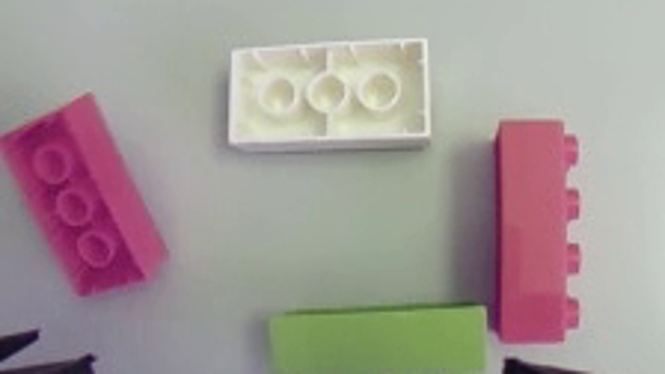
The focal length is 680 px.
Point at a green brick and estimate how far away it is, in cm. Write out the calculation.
Pixel: (378, 339)
Edges: (267, 352), (487, 343)
Size in the image = √((487 − 267)² + (352 − 343)²) = 220 px
Physical size ≈ 6.3 cm
Distance from the camera = focal length × physical size ÷ size in the image = 680 × 6.3 ÷ 220 = 19.5 cm
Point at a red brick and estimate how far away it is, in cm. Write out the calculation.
Pixel: (535, 230)
Edges: (537, 120), (537, 342)
Size in the image = 342 − 120 = 222 px
Physical size ≈ 6.3 cm
Distance from the camera = focal length × physical size ÷ size in the image = 680 × 6.3 ÷ 222 = 19.3 cm
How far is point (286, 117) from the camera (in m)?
0.21
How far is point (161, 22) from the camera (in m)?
0.25
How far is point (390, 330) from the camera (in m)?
0.19
